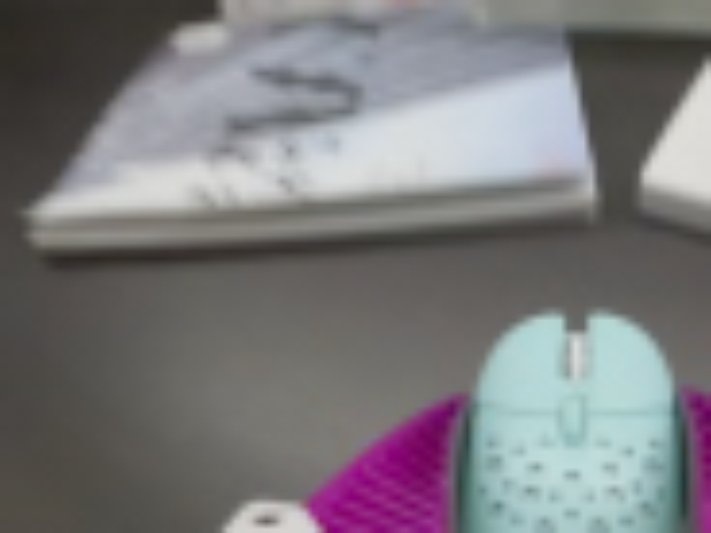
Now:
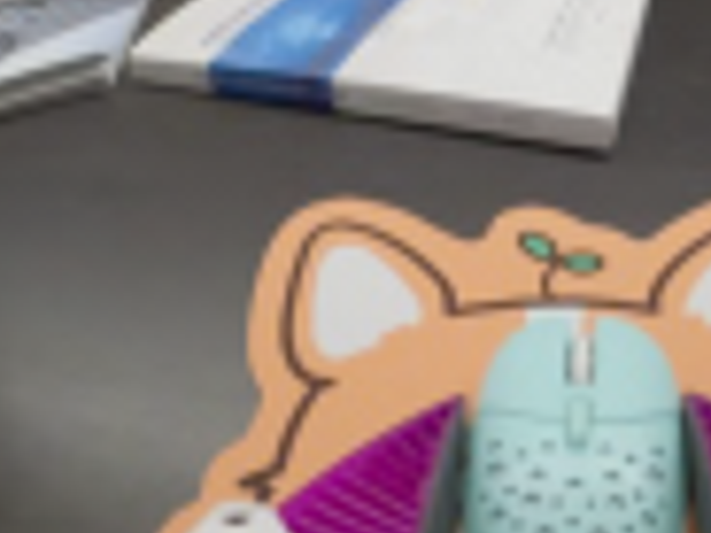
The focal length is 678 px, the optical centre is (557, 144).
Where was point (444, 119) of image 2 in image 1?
out of view
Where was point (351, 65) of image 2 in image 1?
out of view
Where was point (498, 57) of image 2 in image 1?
out of view
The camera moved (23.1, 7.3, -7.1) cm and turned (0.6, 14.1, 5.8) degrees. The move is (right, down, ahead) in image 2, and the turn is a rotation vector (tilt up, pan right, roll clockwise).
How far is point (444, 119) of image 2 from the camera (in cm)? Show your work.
Same point in image 1: out of view, so can't triangulate
Depth by eye ≈ 32.6 cm
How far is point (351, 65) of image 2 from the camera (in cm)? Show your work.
Same point in image 1: out of view, so can't triangulate
Depth by eye ≈ 33.7 cm
